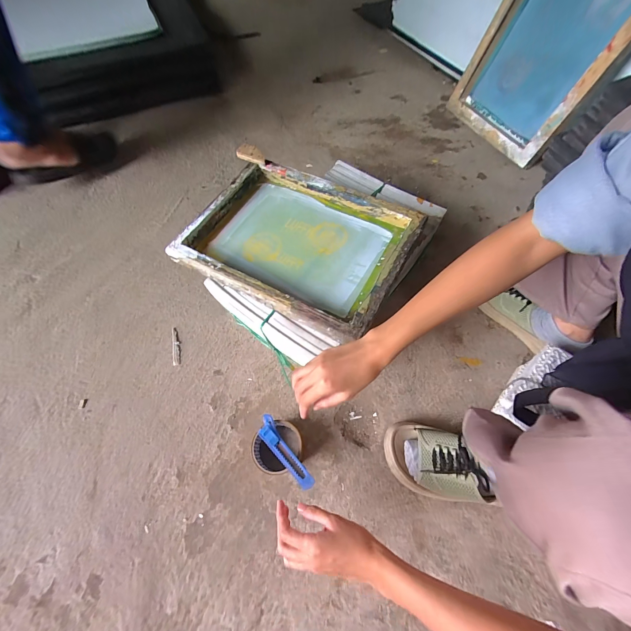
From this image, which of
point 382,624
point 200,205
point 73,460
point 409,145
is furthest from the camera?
point 409,145

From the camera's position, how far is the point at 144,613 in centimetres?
42.4

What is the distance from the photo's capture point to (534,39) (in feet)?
2.826

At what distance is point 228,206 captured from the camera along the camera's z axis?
0.602m

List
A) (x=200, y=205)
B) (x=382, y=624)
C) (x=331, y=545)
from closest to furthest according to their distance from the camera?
(x=331, y=545) < (x=382, y=624) < (x=200, y=205)

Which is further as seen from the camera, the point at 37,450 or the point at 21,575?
the point at 37,450

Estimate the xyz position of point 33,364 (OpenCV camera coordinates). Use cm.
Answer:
(-59.1, 10.3, 60.9)

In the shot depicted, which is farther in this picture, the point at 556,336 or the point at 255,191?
the point at 255,191

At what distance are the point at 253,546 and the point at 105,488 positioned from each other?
27.2 centimetres

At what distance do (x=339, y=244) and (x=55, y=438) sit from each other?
25.32 inches

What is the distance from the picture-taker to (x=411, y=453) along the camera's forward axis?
480 millimetres

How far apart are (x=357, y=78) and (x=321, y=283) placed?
1147 mm

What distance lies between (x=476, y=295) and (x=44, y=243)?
3.304 ft

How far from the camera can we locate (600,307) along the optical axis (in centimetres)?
46.3

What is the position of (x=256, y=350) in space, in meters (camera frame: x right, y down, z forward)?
(-0.124, 0.074, 0.615)

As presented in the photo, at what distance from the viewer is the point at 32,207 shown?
2.653 ft

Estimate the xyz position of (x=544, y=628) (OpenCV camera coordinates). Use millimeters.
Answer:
(197, 270, 250)

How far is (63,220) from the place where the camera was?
80.1 centimetres

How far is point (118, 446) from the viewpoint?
0.532 meters

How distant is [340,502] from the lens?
1.584 feet

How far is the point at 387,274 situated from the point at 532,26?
40.27 inches

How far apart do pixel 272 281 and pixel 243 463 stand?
329mm

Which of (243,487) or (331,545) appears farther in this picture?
(243,487)
